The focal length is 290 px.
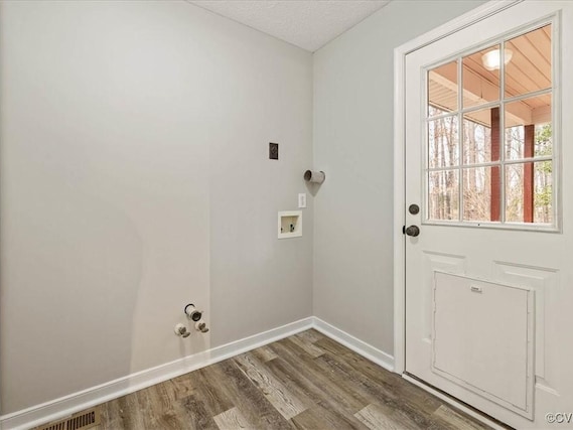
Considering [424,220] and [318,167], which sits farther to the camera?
[318,167]

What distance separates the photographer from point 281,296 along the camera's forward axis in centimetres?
238

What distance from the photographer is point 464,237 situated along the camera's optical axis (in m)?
1.55

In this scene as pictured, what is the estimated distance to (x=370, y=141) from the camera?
2032 millimetres

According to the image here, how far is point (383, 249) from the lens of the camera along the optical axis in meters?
1.97

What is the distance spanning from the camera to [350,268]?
7.26 feet

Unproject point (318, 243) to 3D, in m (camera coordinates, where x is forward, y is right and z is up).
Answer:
(2.51, 0.28, -0.25)

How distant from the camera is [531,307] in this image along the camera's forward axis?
133 cm

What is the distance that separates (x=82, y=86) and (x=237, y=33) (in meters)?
1.10

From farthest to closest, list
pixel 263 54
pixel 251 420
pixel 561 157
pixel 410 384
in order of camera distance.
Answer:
pixel 263 54, pixel 410 384, pixel 251 420, pixel 561 157

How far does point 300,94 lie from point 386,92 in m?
0.77

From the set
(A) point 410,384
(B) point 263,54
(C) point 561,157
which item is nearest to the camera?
(C) point 561,157

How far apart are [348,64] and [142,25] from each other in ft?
4.60

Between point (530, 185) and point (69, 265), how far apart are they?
2.33 m

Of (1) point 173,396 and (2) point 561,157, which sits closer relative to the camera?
(2) point 561,157

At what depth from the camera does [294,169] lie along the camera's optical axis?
240cm

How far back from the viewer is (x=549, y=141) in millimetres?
1274

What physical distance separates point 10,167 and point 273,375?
183 centimetres

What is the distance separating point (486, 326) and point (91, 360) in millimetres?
2128

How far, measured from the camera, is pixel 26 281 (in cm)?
143

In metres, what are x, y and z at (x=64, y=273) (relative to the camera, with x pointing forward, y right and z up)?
(1.53, -1.17, -0.31)

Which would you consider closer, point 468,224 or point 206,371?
point 468,224

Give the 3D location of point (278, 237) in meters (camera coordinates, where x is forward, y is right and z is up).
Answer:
(2.33, -0.06, -0.18)
